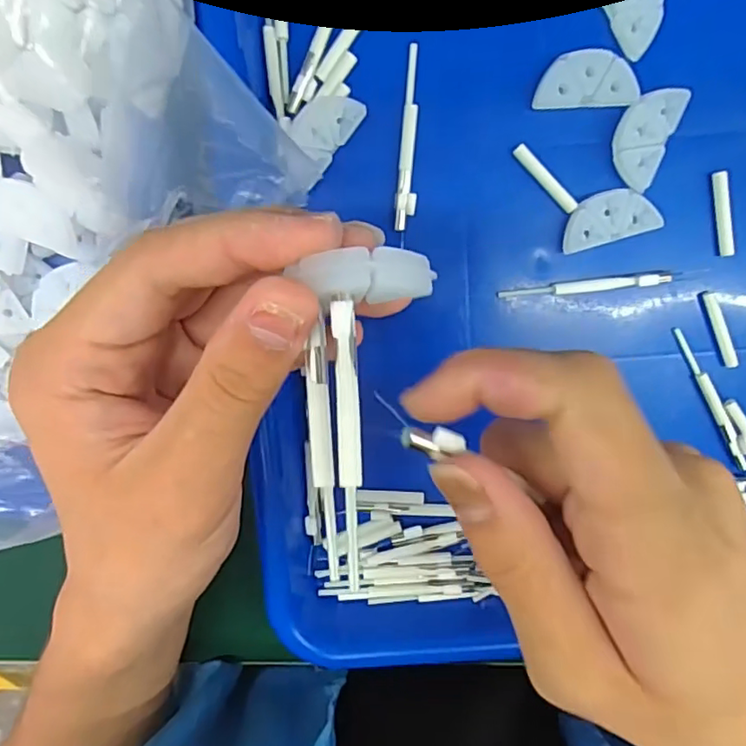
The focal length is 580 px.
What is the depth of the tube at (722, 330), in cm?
24.4
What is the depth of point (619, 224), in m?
0.232
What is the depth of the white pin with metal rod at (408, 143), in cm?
23.1
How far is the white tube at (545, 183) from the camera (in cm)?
23.3
